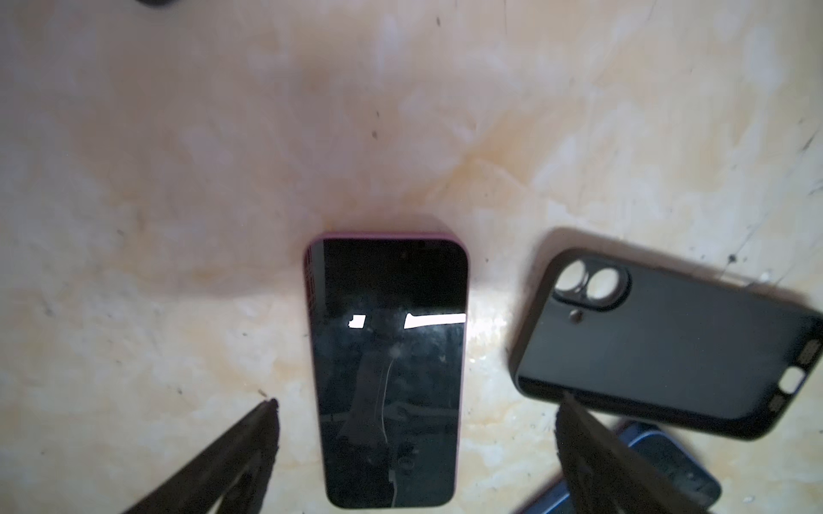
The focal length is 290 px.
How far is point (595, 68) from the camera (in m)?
0.12
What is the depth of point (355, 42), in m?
0.11
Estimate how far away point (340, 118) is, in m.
0.12
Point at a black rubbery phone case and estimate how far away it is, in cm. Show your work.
Location: (681, 356)
Edge pixels: (649, 420), (685, 275)
Apparent span = sqrt((685 - 649)^2 + (420 - 275)^2) = 149 px
Real span: about 7.7 cm
Depth = focal length * real span / apparent span = 290 * 7.7 / 149 = 15.0 cm
